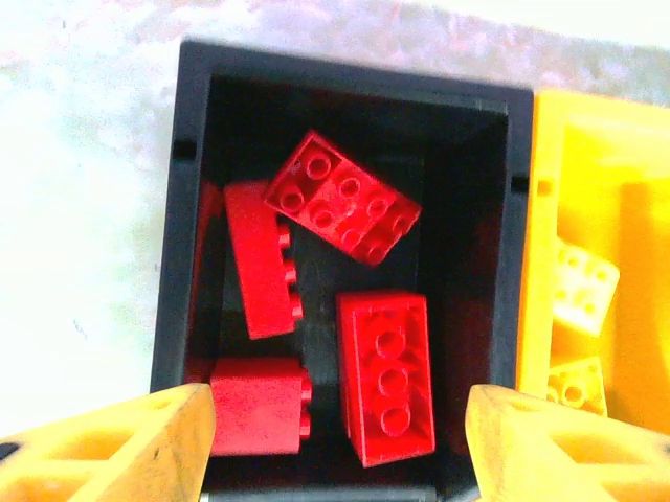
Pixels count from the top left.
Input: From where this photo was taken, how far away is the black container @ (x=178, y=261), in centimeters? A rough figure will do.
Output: Around 13 cm.
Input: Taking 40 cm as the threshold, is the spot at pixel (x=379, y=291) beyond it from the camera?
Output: No
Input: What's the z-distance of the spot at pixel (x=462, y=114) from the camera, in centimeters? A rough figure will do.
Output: It's about 15 cm away.
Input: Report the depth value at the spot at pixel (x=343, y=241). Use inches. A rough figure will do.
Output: I'd say 7 in.
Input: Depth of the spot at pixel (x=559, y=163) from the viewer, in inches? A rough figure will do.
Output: 6 in or so.
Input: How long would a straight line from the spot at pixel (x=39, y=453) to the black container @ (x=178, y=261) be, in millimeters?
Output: Around 69 mm.
